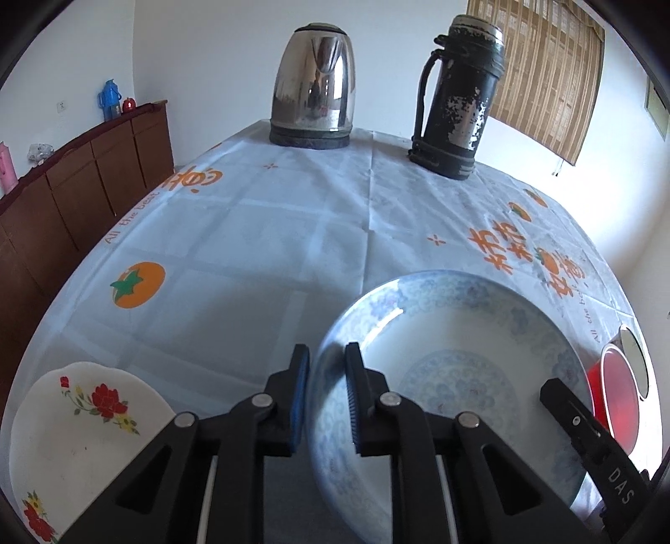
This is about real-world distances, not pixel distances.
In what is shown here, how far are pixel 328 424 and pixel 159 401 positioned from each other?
79mm

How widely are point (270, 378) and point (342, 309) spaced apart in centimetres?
10.0

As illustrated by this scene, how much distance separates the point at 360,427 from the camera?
2.63 inches

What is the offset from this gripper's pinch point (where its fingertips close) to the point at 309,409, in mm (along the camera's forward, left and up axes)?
(-34, 7, -16)

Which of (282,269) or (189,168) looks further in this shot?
(189,168)

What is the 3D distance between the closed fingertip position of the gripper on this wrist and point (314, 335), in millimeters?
38

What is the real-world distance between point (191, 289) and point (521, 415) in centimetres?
25.4

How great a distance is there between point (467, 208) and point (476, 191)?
0.326 ft

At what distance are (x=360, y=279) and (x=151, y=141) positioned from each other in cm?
227.2

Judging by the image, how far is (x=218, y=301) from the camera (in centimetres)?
17.6

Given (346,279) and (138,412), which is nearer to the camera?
(138,412)

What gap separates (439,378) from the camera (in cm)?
13.3

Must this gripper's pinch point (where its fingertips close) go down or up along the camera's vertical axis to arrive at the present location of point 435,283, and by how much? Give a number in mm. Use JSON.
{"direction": "up", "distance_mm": 36}

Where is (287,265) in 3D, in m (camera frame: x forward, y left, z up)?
(0.206, 0.033, 0.017)

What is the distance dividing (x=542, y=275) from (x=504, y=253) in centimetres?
6.9

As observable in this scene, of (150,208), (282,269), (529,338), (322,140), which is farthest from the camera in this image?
(322,140)

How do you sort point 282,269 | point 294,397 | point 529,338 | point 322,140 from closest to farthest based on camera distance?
point 294,397 → point 529,338 → point 282,269 → point 322,140

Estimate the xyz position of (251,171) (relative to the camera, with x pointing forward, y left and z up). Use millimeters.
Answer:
(321, 106, 161)

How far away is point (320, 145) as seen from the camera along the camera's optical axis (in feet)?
1.308

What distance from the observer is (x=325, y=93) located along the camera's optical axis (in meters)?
0.348

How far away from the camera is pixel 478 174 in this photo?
0.466 meters

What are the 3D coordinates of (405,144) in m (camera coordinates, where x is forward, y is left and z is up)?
(0.509, -0.180, 0.330)

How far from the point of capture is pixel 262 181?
301 millimetres

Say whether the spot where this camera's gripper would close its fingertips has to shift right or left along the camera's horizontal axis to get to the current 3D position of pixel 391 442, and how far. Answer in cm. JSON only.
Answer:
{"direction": "right", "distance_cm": 1.8}

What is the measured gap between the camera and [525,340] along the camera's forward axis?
129mm

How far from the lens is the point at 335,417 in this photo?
108 millimetres

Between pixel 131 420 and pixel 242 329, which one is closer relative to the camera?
pixel 131 420
